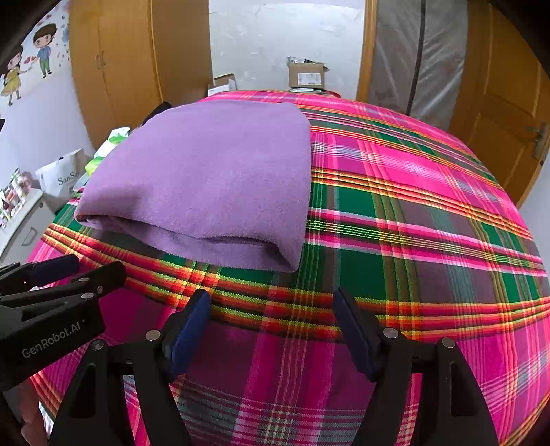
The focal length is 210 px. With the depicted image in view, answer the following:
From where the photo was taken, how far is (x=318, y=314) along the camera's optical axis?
0.111 meters

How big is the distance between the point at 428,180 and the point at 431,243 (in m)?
0.116

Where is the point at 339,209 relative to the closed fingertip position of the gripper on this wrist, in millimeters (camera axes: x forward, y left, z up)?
(37, -51, 58)

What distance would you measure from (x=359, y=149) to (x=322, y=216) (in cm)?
14.5

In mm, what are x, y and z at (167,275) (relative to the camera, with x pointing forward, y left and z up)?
(126, 70, -26)

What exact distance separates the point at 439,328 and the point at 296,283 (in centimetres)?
10.3

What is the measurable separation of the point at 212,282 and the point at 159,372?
73 millimetres

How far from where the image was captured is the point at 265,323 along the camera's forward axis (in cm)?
10.8

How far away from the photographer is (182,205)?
0.386 ft

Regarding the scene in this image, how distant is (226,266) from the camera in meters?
0.130

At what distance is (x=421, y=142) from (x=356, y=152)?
189 millimetres

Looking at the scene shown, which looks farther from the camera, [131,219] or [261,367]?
[131,219]

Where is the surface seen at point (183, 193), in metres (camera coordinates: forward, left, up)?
(0.123, 0.057, 0.027)

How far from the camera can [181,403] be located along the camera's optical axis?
0.075m

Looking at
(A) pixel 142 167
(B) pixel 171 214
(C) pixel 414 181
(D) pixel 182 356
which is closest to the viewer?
(D) pixel 182 356

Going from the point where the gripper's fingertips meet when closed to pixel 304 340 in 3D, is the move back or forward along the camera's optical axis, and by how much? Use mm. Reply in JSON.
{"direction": "back", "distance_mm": 28}

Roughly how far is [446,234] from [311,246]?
0.444 feet

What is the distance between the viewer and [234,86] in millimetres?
1107

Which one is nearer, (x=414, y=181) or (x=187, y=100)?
(x=414, y=181)

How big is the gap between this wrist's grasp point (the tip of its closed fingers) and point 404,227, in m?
0.119

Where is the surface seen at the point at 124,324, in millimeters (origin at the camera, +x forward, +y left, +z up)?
(100, 94, -55)

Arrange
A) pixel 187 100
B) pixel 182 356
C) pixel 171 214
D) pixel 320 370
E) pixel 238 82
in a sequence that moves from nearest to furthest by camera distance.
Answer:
1. pixel 182 356
2. pixel 320 370
3. pixel 171 214
4. pixel 187 100
5. pixel 238 82

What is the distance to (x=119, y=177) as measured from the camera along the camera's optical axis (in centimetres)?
13.2

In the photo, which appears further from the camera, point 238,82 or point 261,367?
point 238,82

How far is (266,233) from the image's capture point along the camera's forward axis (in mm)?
109

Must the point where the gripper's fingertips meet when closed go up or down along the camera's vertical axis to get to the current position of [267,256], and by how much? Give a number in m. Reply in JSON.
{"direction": "up", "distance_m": 0.025}

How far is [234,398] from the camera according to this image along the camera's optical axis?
0.081m
